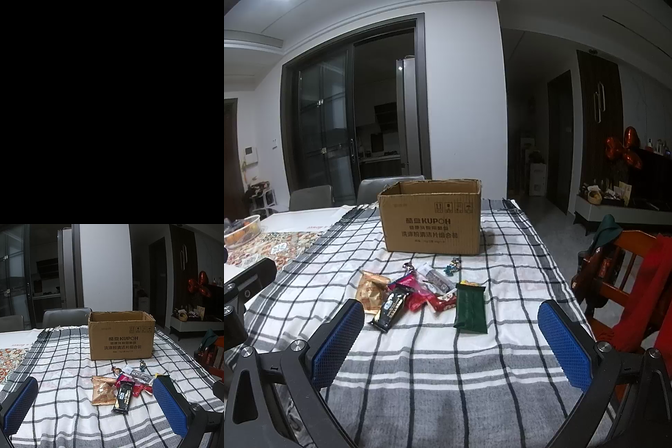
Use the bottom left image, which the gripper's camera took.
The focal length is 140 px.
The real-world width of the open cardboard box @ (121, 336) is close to 22.8 centimetres.
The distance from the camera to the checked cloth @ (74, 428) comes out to 24.9 centimetres.
